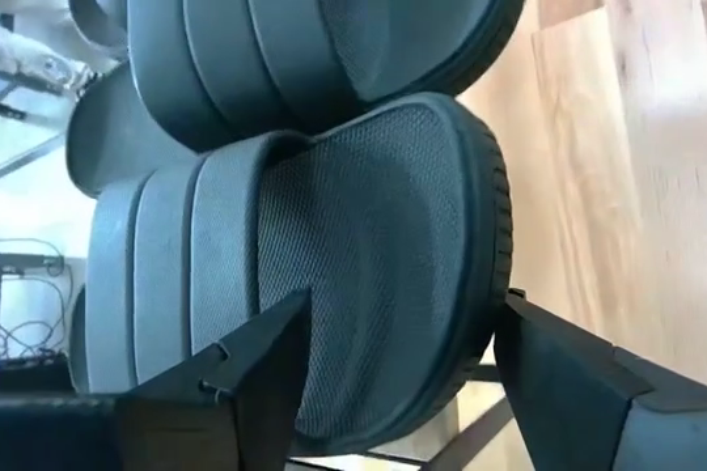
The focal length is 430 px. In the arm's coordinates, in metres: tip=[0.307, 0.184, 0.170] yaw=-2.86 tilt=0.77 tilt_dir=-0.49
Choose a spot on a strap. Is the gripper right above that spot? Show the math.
Strap: at (305, 66)
Spot straight below the gripper: (410, 313)
Error right in the image ≈ -0.030 m
Error up in the image ≈ 0.074 m
Image right, in the arm's axes = (cos(yaw), sin(yaw)) = (cos(-2.86), sin(-2.86)) = (-0.961, -0.278)
Image up, in the arm's axes = (-sin(yaw), cos(yaw)) = (0.278, -0.961)
Move = error right · image right + error up · image up = -0.030 · (-0.961, -0.278) + 0.074 · (0.278, -0.961) = (0.049, -0.063) m
New position = tip + move = (0.307, 0.184) + (0.049, -0.063) = (0.356, 0.121) m
Length of the move = √(0.049² + (-0.063)²) = 0.080 m
Lined up (within 0.02 m)? 0.080 ≥ 0.02, so no
